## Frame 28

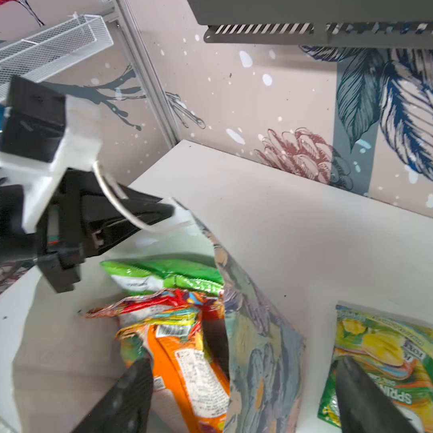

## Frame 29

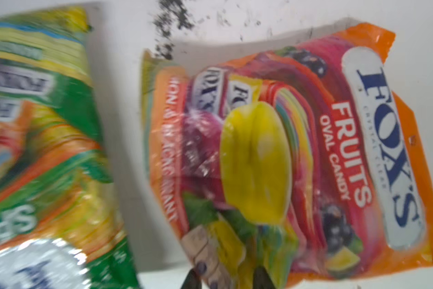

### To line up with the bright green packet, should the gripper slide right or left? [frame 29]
left

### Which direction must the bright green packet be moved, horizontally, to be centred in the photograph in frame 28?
right

